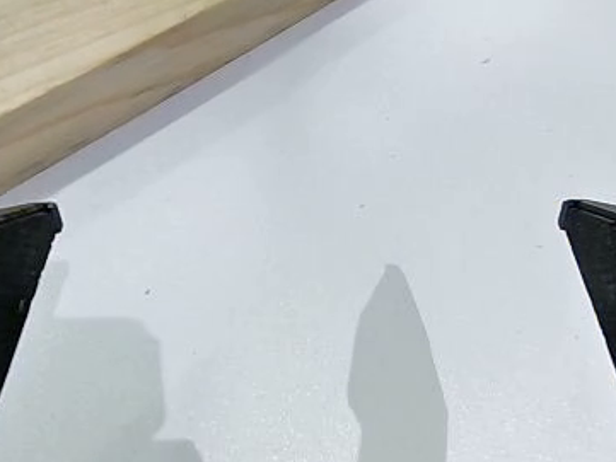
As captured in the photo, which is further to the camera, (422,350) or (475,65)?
(475,65)

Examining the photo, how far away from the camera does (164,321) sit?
139mm

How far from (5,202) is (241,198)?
0.220ft

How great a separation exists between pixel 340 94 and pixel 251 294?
3.12 inches

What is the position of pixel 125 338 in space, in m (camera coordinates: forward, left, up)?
(0.136, 0.047, -0.028)

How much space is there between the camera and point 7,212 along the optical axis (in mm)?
86

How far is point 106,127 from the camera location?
6.30 inches

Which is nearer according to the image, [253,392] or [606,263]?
[606,263]

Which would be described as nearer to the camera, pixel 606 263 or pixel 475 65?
pixel 606 263

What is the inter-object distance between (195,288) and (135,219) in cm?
2.8

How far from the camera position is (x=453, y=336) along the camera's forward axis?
0.145m

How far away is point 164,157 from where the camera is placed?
0.161 metres

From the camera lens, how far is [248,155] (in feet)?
0.539

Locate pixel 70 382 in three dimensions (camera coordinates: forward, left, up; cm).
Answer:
(13.0, 5.8, -3.7)

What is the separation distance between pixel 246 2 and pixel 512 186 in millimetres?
107

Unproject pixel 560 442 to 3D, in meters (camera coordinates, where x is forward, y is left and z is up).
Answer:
(0.135, -0.062, -0.052)

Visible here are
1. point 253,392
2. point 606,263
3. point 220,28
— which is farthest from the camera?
point 220,28

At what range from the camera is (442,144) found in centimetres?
17.4

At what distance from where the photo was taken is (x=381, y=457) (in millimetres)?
130

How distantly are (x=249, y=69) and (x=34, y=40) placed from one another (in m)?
0.069

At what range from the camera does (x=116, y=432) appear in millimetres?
126

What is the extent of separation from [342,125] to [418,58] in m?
0.045

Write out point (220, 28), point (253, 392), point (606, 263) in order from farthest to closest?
point (220, 28)
point (253, 392)
point (606, 263)
